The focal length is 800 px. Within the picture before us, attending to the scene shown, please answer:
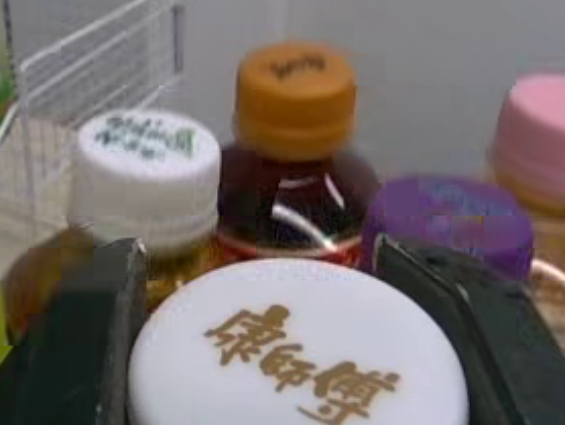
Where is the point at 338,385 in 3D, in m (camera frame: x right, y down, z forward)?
(0.005, 0.015, 0.073)

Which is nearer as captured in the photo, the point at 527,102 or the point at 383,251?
the point at 383,251

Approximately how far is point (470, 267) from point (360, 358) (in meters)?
0.019

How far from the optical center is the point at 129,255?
0.088 meters

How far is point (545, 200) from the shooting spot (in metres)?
0.196

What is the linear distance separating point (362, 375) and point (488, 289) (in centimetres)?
1.8

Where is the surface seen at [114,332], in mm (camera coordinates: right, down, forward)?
(-16, 11, 73)

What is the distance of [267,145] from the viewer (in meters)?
0.203

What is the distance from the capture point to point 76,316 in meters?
0.075

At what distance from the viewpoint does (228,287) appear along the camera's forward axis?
0.084 meters

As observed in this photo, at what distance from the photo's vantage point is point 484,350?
7.5cm

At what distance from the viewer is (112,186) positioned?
0.482 feet

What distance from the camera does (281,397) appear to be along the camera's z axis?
71 millimetres

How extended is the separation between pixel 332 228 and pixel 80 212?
76 millimetres

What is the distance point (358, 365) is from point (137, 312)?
25 mm

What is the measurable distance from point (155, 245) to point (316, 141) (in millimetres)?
65

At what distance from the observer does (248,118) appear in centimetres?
20.3

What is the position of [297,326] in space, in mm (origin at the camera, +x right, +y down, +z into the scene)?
(1, 11, 79)
